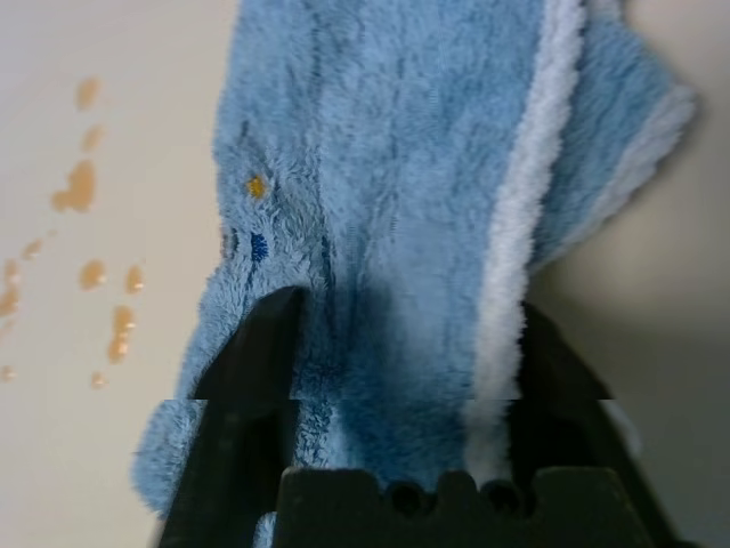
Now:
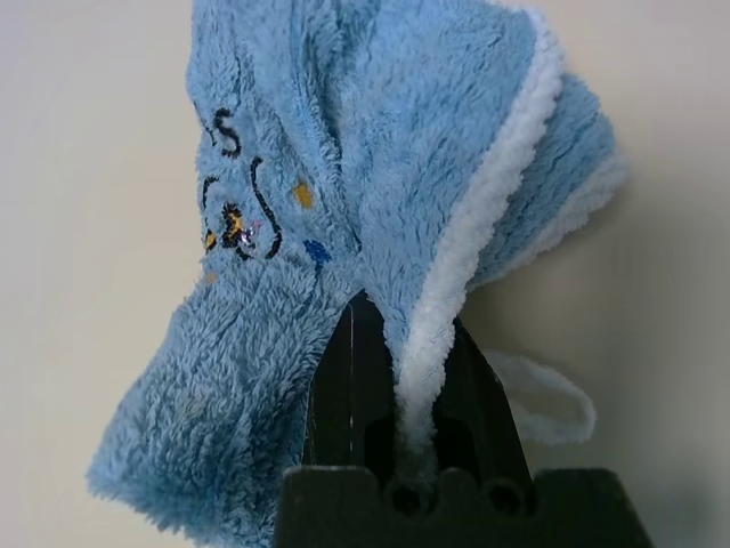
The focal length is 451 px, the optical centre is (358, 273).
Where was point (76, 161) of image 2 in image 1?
out of view
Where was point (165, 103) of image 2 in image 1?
[34, 32]
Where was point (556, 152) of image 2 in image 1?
moved
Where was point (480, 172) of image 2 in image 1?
moved
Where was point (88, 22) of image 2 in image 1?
out of view
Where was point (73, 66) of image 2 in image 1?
out of view
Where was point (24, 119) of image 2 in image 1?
out of view
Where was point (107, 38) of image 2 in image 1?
out of view
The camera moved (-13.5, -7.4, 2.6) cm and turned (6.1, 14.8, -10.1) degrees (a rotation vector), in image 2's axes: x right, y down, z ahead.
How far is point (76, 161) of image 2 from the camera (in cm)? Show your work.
Same point in image 1: out of view, so can't triangulate
Estimated depth ≈ 18.9 cm
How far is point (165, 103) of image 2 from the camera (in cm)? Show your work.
Same point in image 1: (34, 32)
Lens distortion: small
With the camera's turn undone = (34, 32) rotated by (-6.1, -14.8, 10.1) degrees = (-97, -31)
Parallax in x = -97 − 165 = -262 px
Pixels from centre = -97 − 358 = -455 px
Depth = (focal length × move right − pixels from centre × move ahead) ÷ parallax = (451 × (-13.5) − (-455) × 2.6) ÷ (-262) = (-6088.5 − (-1183)) ÷ (-262) = -4905.5 ÷ (-262) = 18.7 cm
